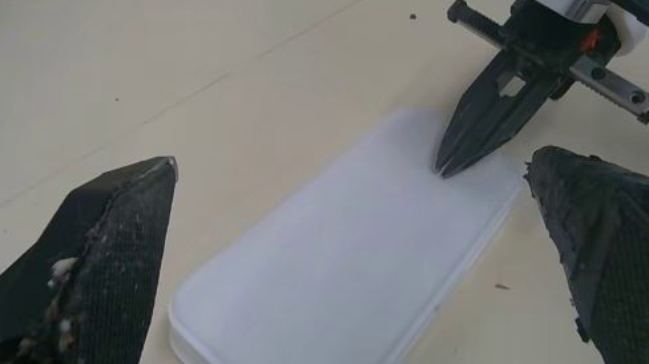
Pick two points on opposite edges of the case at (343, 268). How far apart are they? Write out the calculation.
Physical size ≈ 9.4 cm
Edge pixels: (271, 214), (425, 330)
Size in the image = sqrt((425 - 271)^2 + (330 - 214)^2) = 193 px
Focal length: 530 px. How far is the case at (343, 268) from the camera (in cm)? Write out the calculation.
Depth = focal length * physical size / size in the image = 530 * 9.4 / 193 = 25.8 cm
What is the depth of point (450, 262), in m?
0.276
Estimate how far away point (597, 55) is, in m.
0.287
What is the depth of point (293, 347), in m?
0.232
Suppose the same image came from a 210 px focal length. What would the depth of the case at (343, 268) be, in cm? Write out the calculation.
Depth = focal length * physical size / size in the image = 210 * 9.4 / 193 = 10.2 cm
